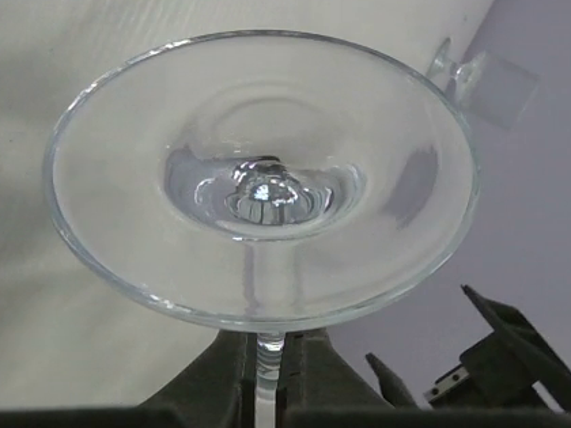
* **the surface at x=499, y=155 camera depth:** 88.0 cm
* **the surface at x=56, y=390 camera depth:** 19.1 cm
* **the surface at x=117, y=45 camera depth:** 13.2 cm
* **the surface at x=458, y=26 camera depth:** 64.5 cm
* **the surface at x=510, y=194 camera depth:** 87.7 cm
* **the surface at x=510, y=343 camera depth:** 35.9 cm
